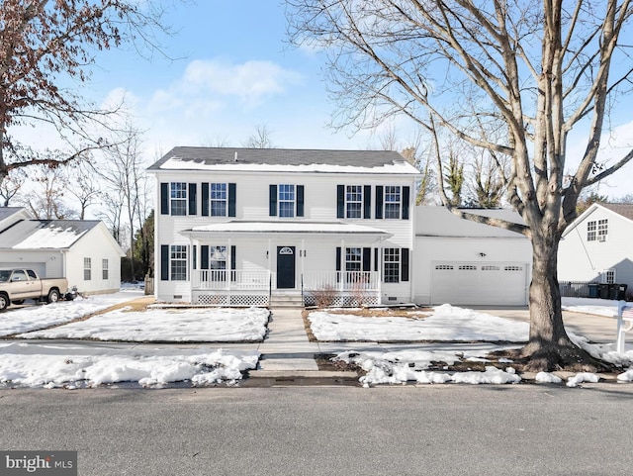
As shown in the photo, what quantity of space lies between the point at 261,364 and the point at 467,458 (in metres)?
4.46

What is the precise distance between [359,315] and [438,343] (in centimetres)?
537

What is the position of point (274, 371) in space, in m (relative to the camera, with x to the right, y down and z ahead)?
(-0.74, 2.34, 7.34)

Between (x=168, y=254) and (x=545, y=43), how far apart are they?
15890 millimetres

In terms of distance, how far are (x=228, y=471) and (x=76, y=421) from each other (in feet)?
7.82

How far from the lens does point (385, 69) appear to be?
370 inches

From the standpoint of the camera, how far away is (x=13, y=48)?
778cm

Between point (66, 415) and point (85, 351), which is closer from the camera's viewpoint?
point (66, 415)

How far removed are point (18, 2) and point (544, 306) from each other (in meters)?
11.2

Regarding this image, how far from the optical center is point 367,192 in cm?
1964

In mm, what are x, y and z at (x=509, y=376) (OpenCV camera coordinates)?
(3253, 2329, 7047)

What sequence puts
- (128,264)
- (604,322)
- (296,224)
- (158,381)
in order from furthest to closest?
1. (128,264)
2. (296,224)
3. (604,322)
4. (158,381)

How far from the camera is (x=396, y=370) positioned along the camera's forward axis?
7.20 metres

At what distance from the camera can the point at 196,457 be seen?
4.02m

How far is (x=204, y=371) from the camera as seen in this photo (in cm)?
719

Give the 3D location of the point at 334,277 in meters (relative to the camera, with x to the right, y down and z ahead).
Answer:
(0.81, 1.75, 18.53)

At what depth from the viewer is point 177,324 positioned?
1227 cm

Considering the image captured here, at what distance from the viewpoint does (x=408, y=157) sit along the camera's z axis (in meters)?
26.0

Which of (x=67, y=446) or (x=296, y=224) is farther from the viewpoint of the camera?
(x=296, y=224)

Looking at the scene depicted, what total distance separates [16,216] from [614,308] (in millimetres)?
32213

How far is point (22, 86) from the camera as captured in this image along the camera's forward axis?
818 cm

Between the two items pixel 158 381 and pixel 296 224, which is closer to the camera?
pixel 158 381

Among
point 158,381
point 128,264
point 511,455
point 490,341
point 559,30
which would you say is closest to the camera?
point 511,455
